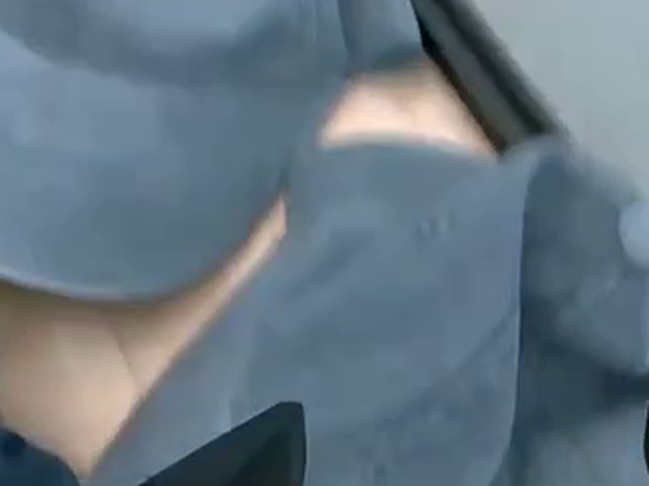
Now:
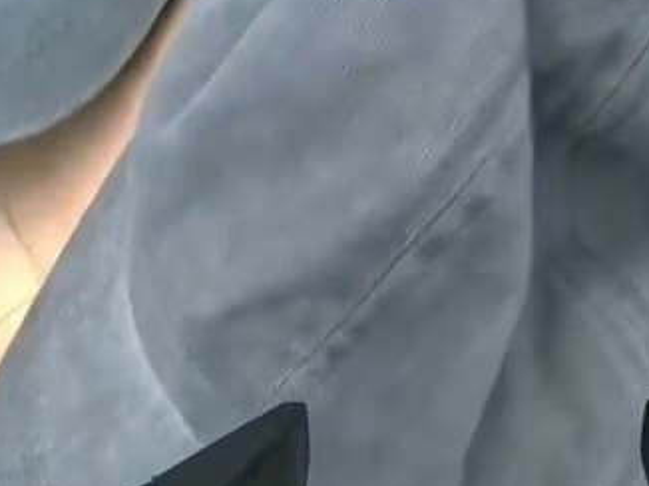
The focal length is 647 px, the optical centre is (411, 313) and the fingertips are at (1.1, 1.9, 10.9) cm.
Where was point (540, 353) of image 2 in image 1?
out of view
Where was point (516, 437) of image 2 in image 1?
out of view
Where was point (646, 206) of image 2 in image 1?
[592, 391]
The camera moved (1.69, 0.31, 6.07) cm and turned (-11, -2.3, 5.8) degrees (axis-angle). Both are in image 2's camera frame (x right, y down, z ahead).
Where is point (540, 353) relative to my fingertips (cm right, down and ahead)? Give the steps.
In image 1: out of view, so can't triangulate
Estimated depth ≈ 14.0 cm
Right of the camera = (x − centre x) × depth ÷ focal length = (540 − 411) × 14.0 ÷ 647 = 2.8 cm
Down from the camera = (y − centre y) × depth ÷ focal length = (353 − 313) × 14.0 ÷ 647 = 0.9 cm
Offset = (right, down, depth) − fingertips = (2.8, 0.9, 14.0) − (1.1, 1.9, 10.9) = (1.7, -1.0, 3.1) cm
Would closing now pinch that exact spot? no
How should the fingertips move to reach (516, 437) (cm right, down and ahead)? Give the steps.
In image 1: out of view, so can't triangulate
Estimated depth ≈ 13.8 cm
Right of the camera = (x − centre x) × depth ÷ focal length = (516 − 411) × 13.8 ÷ 647 = 2.2 cm
Down from the camera = (y − centre y) × depth ÷ focal length = (437 − 313) × 13.8 ÷ 647 = 2.6 cm
Offset = (right, down, depth) − fingertips = (2.2, 2.6, 13.8) − (1.1, 1.9, 10.9) = (1.1, 0.7, 2.9) cm
Would closing now pinch that exact spot? no
